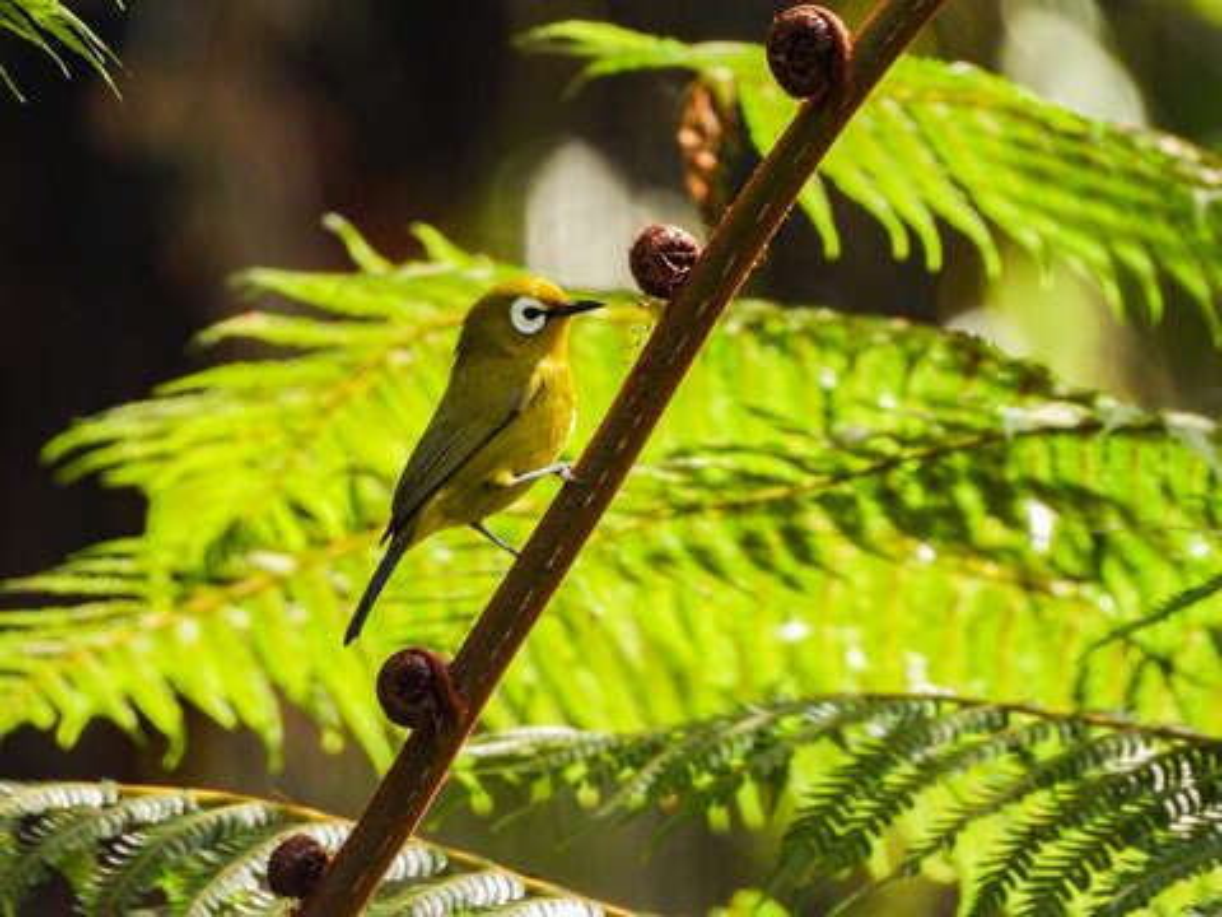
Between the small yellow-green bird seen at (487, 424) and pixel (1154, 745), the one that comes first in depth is the small yellow-green bird seen at (487, 424).
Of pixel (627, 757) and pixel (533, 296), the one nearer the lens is pixel (533, 296).
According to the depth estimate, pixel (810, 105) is 21.0 inches from the camera.
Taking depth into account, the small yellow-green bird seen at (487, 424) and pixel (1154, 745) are 10.7 inches apart.
